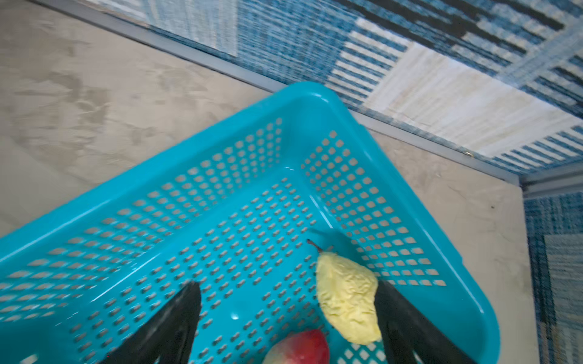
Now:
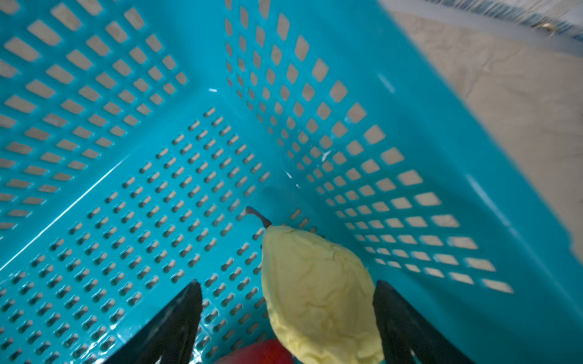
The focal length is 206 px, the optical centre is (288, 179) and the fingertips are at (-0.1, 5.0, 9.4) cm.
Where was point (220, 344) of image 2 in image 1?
[279, 333]
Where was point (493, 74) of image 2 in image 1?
[441, 178]
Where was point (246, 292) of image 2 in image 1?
[298, 297]
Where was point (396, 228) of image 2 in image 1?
[394, 256]
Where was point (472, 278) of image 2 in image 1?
[430, 282]
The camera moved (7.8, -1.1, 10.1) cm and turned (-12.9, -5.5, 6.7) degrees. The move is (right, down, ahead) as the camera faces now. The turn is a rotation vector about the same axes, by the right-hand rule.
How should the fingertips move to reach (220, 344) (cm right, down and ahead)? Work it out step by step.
Match in image 1: (279, 333)
Lens distortion: small
Corrected for the turn = (279, 333) rotated by (12.9, 5.5, -6.7) degrees = (312, 270)
Parallax in x = 312 − 220 = 92 px
Pixels from centre = 312 − 288 = 24 px
Depth = (focal length × move right − pixels from centre × move ahead) / parallax = (206 × 7.8 − 24 × 10.1) / 92 = (1606.8 − 242.4) / 92 = 1364.4 / 92 = 14.8 cm
Right of the camera ≈ -4.9 cm
Down from the camera ≈ 11.2 cm
Offset = (right, down, depth) − fingertips = (-4.9, 11.2, 14.8) − (-0.1, 5.0, 9.4) = (-4.8, 6.2, 5.4) cm
Would closing now pinch that exact spot? no
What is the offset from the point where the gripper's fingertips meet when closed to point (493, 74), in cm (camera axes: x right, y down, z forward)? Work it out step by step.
Match in image 1: (441, 178)
Lens distortion: small, but non-square pixels can throw off triangulation
Depth by eye ≈ 19.0 cm
Right of the camera ≈ 19.1 cm
Down from the camera ≈ -9.1 cm
Offset = (right, down, depth) − fingertips = (19.1, -9.1, 19.0) − (-0.1, 5.0, 9.4) = (19.2, -14.1, 9.6) cm
Would closing now pinch that exact spot? no
